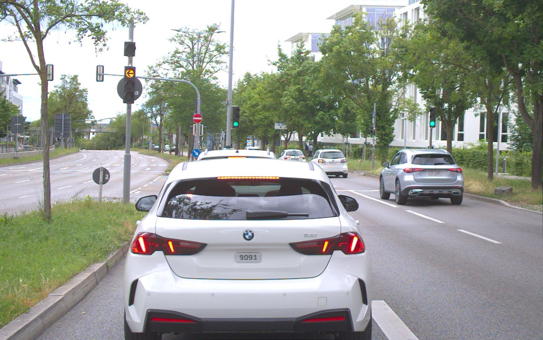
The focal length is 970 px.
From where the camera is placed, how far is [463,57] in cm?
4011

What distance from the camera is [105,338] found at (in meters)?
7.98

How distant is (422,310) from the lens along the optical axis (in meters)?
9.63

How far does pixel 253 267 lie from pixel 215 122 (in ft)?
195

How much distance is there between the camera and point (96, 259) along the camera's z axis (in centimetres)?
1192

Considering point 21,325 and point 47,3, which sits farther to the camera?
point 47,3

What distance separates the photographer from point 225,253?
654 cm

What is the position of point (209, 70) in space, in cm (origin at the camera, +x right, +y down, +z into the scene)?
(-412, -648, 6590)

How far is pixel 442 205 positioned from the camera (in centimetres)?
2779

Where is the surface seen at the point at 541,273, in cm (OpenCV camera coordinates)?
(354, 138, 1261)

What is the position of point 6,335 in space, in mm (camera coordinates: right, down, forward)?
(-1974, 1255, 7260)

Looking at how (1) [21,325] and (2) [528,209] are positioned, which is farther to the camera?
(2) [528,209]

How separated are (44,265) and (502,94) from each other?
32.7 meters

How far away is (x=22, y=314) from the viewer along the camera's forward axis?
8.14 meters

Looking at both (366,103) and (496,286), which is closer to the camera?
(496,286)

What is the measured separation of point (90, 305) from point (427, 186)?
1824cm

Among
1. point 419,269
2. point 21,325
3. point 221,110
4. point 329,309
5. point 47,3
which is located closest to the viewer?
point 329,309

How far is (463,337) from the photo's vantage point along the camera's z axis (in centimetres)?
819

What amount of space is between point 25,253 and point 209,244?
254 inches

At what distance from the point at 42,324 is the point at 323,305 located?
8.79 ft

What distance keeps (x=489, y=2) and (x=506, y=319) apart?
25955 mm

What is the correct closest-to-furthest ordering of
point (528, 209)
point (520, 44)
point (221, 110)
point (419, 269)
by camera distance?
1. point (419, 269)
2. point (528, 209)
3. point (520, 44)
4. point (221, 110)

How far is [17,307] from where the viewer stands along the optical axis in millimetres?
8227
